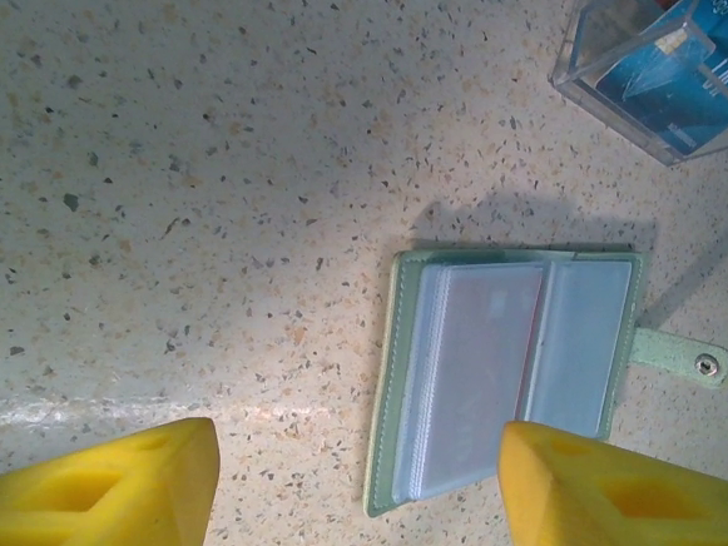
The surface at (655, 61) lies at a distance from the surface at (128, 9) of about 187 mm.
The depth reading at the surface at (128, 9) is 117 mm.
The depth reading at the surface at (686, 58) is 190 mm.
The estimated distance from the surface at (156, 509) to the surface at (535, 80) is 193 mm.
